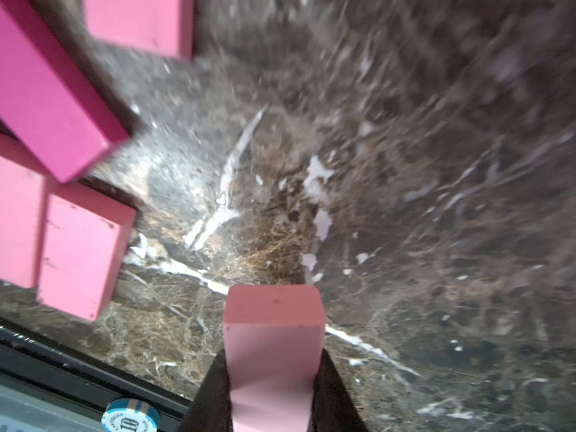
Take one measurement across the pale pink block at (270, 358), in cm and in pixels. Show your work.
True size: about 2.8 cm
Edges: (225, 358), (320, 358)
Size in the image = 320 - 225 = 95 px
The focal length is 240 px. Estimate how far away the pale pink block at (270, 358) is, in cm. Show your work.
Depth = focal length * true size / size in the image = 240 * 2.8 / 95 = 7.1 cm
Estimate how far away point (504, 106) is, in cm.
9.6
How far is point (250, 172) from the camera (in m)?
0.108
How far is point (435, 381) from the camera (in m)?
0.167
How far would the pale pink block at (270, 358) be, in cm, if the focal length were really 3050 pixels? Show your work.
Depth = focal length * true size / size in the image = 3050 * 2.8 / 95 = 89.9 cm
